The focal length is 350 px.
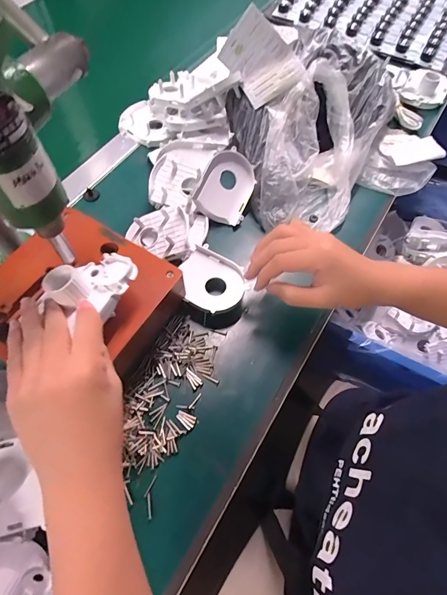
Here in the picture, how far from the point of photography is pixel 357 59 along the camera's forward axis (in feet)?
1.487

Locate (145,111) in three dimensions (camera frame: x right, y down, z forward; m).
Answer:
(-0.114, -0.271, 0.505)

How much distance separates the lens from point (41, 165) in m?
0.205

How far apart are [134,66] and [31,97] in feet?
5.160

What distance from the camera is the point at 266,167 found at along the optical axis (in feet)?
1.360

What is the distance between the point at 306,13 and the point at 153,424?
2.442ft

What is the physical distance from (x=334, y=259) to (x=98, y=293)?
7.81 inches

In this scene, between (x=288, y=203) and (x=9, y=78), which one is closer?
(x=9, y=78)

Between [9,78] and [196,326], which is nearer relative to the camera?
[9,78]

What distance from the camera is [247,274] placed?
13.80 inches

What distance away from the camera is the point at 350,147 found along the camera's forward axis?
441 millimetres

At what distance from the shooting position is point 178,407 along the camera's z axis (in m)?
0.339

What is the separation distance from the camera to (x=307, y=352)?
36.9 centimetres

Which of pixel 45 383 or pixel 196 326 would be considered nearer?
pixel 45 383

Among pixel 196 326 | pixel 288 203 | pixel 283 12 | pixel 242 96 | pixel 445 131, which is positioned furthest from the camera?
pixel 445 131

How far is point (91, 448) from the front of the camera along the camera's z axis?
0.212 m

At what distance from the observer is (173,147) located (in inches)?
17.56

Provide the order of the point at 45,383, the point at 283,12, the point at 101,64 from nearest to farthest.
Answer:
the point at 45,383
the point at 283,12
the point at 101,64

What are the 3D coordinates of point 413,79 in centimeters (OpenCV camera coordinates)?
(30.4, -34.9, 55.7)

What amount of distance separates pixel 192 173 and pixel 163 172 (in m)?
0.036

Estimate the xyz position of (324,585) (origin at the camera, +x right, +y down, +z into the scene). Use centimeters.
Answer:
(7.0, 19.9, 24.0)

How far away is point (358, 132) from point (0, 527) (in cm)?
54.2

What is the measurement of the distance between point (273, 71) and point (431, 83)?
0.275 meters
